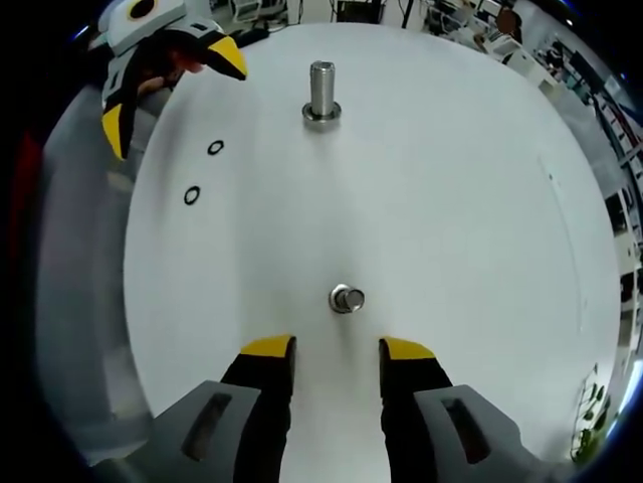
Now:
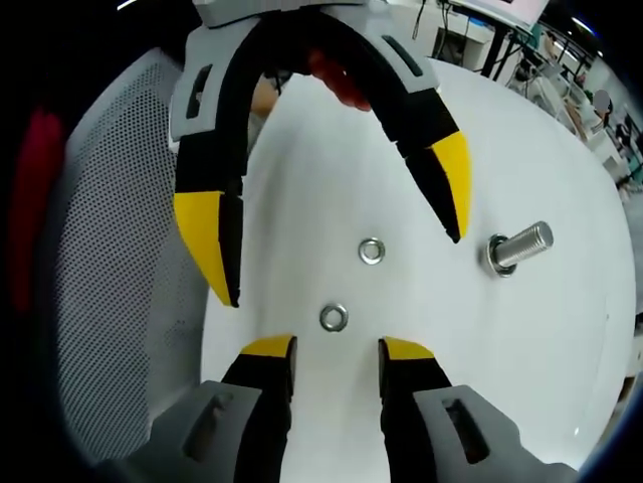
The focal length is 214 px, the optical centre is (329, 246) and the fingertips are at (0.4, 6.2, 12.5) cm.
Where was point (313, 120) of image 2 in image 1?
[197, 92]
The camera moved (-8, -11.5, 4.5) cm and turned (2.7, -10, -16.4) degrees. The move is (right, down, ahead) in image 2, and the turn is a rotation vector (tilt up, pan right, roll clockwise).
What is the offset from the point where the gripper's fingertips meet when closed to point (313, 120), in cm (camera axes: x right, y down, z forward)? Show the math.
Match in image 1: (197, 92)
Lens distortion: too large to triangulate
Depth by eye ≈ 20.1 cm
Right of the camera ≈ -1.7 cm
Down from the camera ≈ -13.5 cm
Offset = (right, down, depth) - fingertips = (-1.7, -13.5, 20.1) - (0.4, 6.2, 12.5) = (-2.1, -19.7, 7.6) cm
Would closing now pinch that exact spot? no
